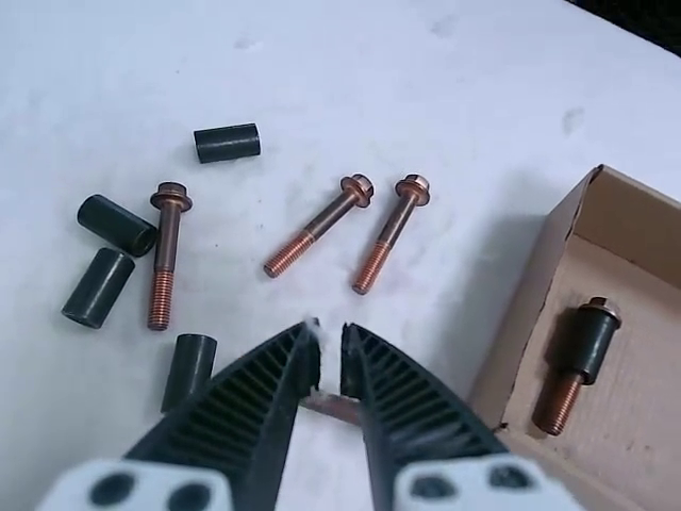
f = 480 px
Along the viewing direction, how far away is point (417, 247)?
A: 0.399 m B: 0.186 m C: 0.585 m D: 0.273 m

D: 0.273 m

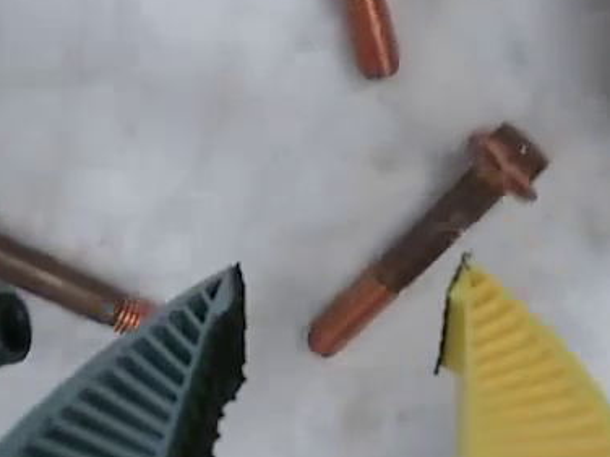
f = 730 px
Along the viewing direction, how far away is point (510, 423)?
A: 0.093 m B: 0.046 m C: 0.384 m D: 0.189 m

A: 0.093 m

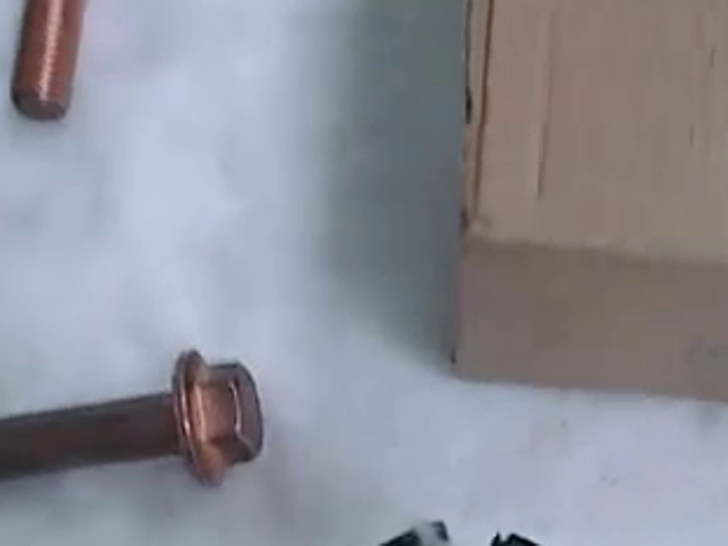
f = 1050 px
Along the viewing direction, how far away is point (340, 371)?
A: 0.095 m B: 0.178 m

B: 0.178 m

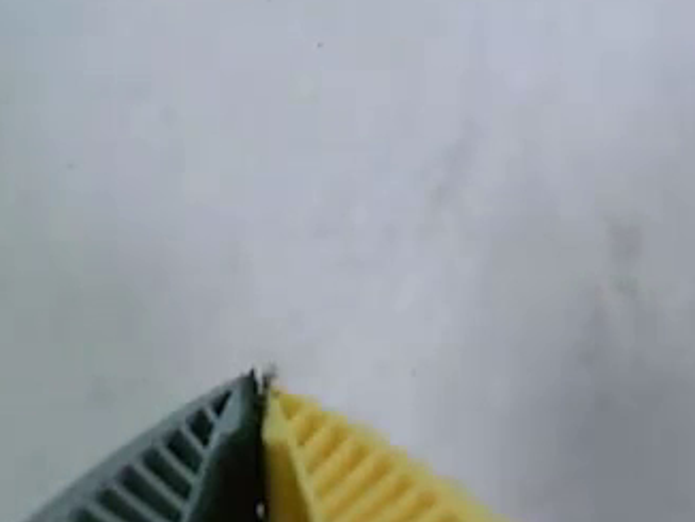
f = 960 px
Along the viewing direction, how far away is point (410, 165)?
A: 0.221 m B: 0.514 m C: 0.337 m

A: 0.221 m

